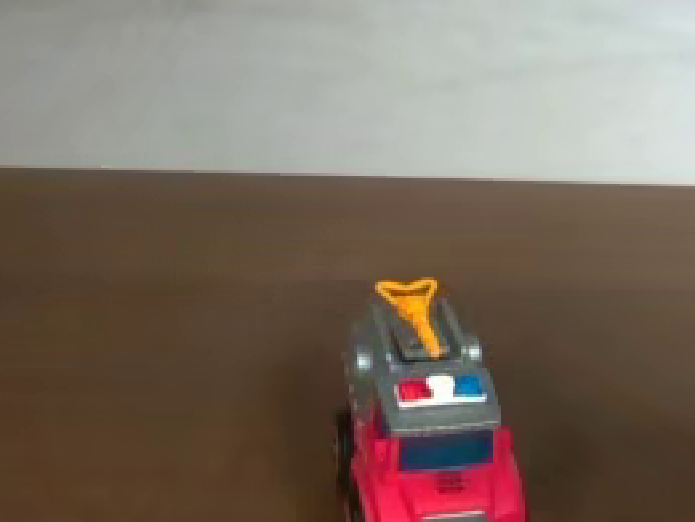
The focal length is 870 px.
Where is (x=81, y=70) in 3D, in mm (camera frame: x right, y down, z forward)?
(-186, -133, 614)

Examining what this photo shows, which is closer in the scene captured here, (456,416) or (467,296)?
(456,416)

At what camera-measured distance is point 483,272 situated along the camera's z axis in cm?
50.0

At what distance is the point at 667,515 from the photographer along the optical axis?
32.8 centimetres

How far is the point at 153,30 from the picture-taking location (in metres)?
0.596

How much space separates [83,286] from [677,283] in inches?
13.27

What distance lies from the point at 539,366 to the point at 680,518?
10.9 cm

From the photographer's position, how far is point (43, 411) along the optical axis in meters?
0.391

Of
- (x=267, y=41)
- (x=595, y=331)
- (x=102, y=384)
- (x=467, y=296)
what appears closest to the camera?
(x=102, y=384)

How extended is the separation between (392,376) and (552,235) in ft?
0.876

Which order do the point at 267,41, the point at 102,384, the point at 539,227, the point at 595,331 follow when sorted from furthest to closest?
the point at 267,41, the point at 539,227, the point at 595,331, the point at 102,384

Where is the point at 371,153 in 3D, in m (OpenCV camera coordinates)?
(0.017, -0.076, 0.619)

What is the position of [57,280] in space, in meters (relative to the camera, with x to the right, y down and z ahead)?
(-0.165, 0.012, 0.495)

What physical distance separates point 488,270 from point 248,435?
0.193 metres

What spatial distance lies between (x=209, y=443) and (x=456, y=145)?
0.319 m

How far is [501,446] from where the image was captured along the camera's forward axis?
0.999ft

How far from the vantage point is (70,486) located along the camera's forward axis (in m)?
0.348

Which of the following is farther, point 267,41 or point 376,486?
point 267,41

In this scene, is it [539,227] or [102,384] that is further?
[539,227]

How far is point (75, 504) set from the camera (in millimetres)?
338

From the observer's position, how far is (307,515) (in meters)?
0.331

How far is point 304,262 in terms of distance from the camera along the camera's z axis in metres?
0.512

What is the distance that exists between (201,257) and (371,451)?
0.810 feet
